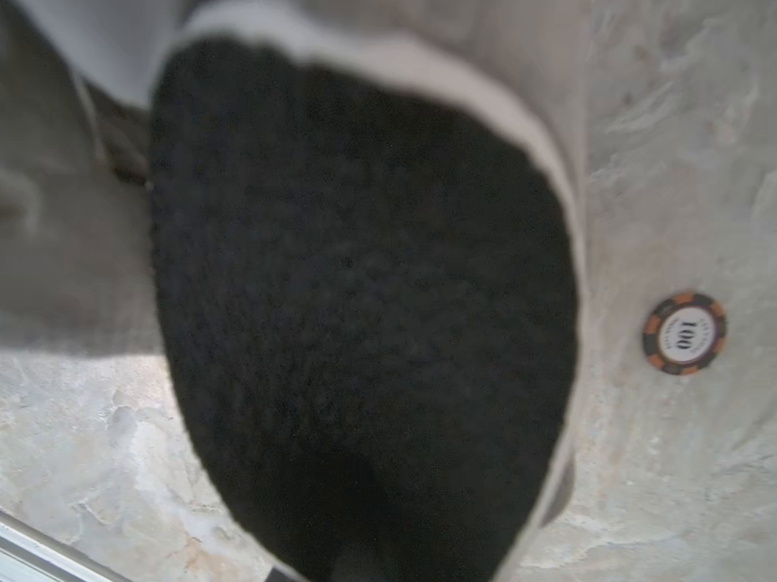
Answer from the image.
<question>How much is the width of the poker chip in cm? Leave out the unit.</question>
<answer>4.3</answer>
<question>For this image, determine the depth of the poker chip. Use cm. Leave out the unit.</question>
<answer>19.5</answer>
